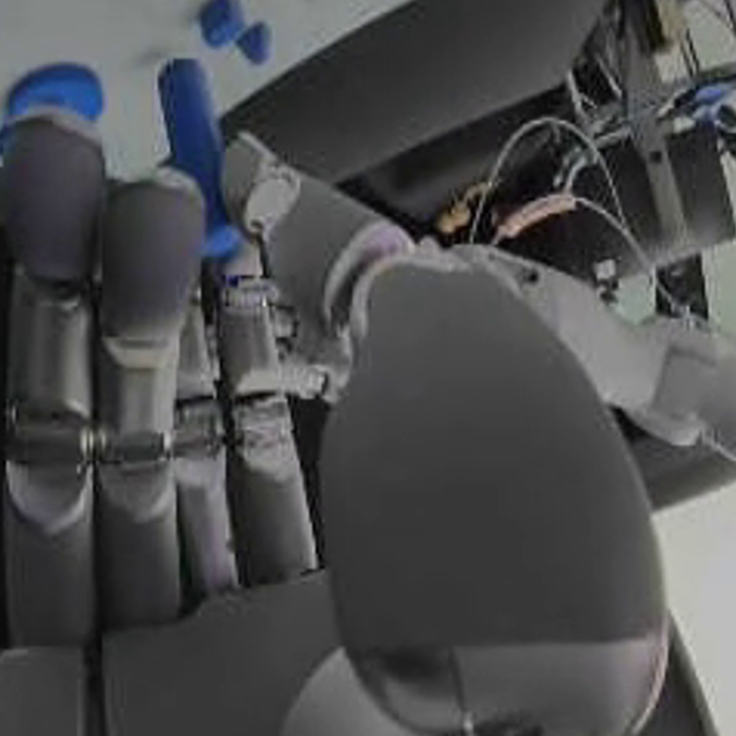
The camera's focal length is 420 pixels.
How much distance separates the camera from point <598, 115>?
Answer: 39.4 inches
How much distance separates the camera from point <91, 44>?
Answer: 6.5 inches
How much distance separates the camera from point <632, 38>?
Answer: 40.4 inches
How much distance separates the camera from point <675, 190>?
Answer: 37.9 inches
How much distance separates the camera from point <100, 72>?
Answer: 7.5 inches
